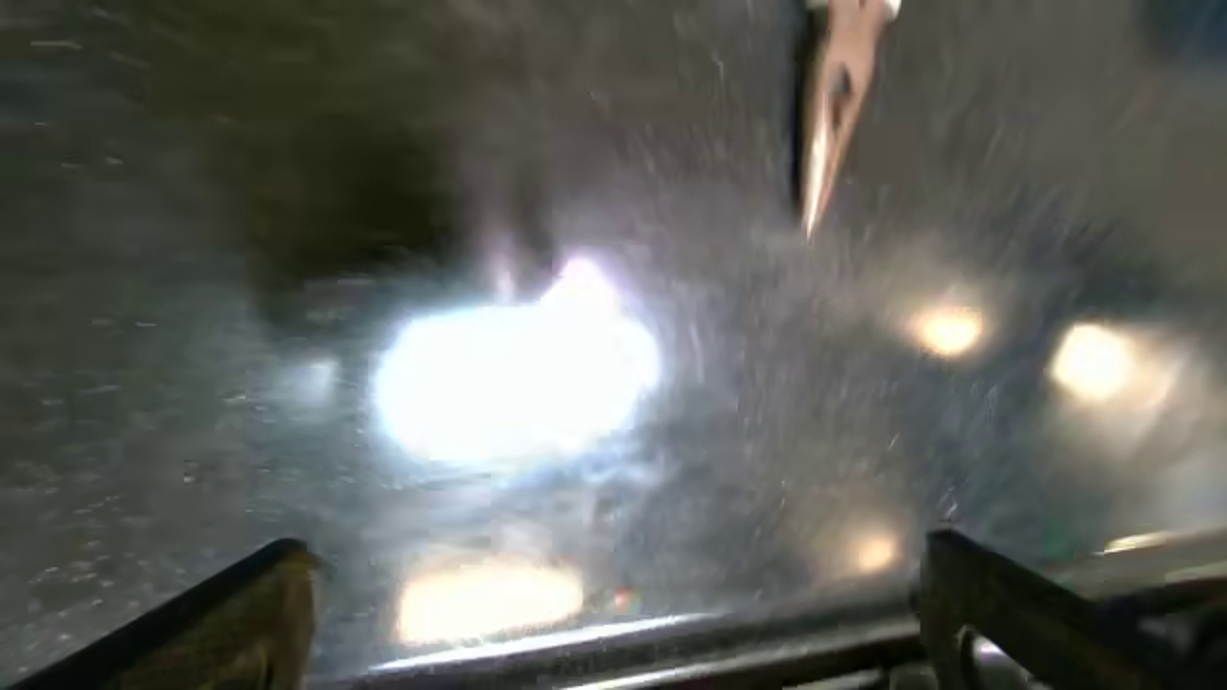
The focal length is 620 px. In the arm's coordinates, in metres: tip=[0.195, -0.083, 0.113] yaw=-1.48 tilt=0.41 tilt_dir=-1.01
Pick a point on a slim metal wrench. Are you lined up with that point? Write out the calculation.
Slim metal wrench: at (840, 75)
Spot straight below the gripper: (498, 372)
Offset right in the image ≈ 0.104 m
Offset up in the image ≈ 0.088 m
Image right, in the arm's axes = (cos(yaw), sin(yaw)) = (cos(-1.48), sin(-1.48)) = (0.091, -0.996)
Image up, in the arm's axes = (-sin(yaw), cos(yaw)) = (0.996, 0.091)
Move = offset right · image right + offset up · image up = 0.104 · (0.091, -0.996) + 0.088 · (0.996, 0.091) = (0.097, -0.096) m
New position = tip + move = (0.195, -0.083) + (0.097, -0.096) = (0.292, -0.179) m
Length of the move = √(0.097² + (-0.096)²) = 0.136 m
Lined up (within 0.02 m)? 0.136 ≥ 0.02, so no
